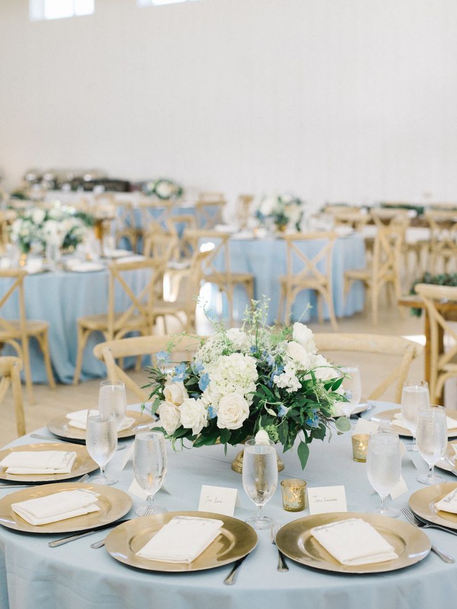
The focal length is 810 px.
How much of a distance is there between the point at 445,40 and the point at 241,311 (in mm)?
5996

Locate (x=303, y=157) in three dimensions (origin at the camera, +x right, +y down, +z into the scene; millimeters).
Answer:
(1188, -2327, 12812)

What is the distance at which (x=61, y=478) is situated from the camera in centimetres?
187

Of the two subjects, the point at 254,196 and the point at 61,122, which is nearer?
the point at 254,196

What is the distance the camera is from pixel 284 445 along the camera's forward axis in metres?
1.73

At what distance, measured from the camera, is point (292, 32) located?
41.7 feet

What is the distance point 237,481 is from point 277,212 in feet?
19.0

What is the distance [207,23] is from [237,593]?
13407mm

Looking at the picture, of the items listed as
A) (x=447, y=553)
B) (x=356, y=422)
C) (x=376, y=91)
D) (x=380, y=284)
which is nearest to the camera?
(x=447, y=553)

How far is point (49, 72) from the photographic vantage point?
53.0 feet

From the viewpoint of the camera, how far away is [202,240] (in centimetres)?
852

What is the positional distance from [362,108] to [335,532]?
11.2 m

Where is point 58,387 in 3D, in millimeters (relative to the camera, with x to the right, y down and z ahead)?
(-1134, 552, 5391)

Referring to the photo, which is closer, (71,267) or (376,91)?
(71,267)

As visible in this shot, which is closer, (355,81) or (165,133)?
(355,81)

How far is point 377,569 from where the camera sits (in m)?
1.38

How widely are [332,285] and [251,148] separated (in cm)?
647

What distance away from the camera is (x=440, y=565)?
1.41 metres

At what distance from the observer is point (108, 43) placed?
15047 millimetres

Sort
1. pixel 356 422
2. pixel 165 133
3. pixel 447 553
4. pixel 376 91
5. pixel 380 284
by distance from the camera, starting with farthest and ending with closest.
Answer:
pixel 165 133 → pixel 376 91 → pixel 380 284 → pixel 356 422 → pixel 447 553

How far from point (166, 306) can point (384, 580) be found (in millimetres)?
4420

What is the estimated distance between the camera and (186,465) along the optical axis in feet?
6.41

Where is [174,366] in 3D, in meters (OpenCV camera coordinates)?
(-0.12, 0.14, 1.85)
